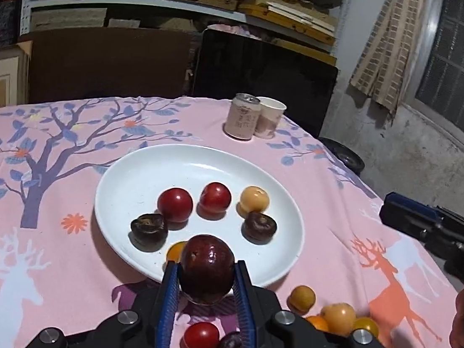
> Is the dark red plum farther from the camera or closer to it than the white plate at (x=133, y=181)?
Closer
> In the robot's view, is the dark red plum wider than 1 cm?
Yes
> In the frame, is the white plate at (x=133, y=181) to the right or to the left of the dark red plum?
Left
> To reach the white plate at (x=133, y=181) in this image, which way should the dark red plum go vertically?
Up
